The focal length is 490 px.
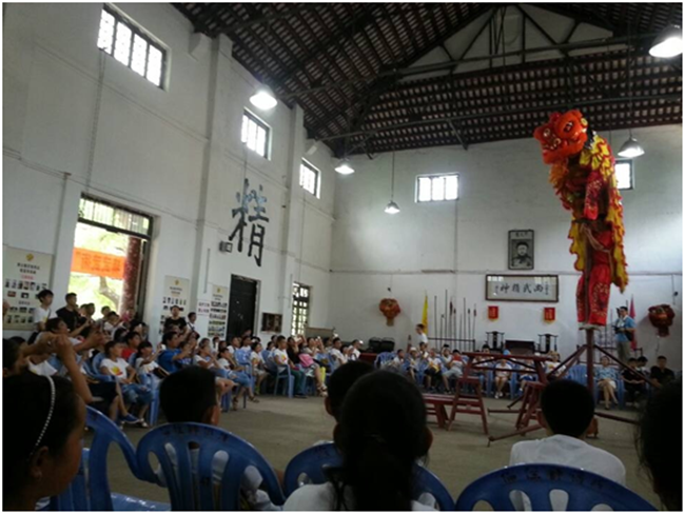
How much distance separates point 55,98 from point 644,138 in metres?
10.7

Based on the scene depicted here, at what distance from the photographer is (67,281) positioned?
5.71 meters

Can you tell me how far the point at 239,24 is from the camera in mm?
7695

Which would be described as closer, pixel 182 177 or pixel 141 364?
pixel 141 364

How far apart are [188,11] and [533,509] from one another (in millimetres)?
8060

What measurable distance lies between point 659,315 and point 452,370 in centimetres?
436

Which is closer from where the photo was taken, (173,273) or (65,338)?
(65,338)

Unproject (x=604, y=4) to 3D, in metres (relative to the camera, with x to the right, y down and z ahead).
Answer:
(4.67, -4.50, 8.78)

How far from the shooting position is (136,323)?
6371 millimetres

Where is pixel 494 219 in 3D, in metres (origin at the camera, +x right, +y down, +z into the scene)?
(3.46, -0.85, 11.19)

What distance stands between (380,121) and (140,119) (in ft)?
20.0

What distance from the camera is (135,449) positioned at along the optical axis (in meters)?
1.63

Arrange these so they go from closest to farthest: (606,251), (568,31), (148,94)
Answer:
1. (606,251)
2. (148,94)
3. (568,31)

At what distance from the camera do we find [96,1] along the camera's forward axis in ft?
19.5

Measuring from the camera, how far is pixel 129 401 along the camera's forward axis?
14.3ft

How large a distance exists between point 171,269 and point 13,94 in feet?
9.82

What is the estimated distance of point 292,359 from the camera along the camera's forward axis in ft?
25.9

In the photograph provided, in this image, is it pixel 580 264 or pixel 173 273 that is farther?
pixel 173 273

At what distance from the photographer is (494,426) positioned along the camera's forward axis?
559 centimetres

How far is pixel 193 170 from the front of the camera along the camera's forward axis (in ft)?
25.2

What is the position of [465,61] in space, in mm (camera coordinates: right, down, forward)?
(2164, -3445, 8680)

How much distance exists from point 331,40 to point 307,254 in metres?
4.54

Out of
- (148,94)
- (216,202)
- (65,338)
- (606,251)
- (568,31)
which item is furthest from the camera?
(568,31)
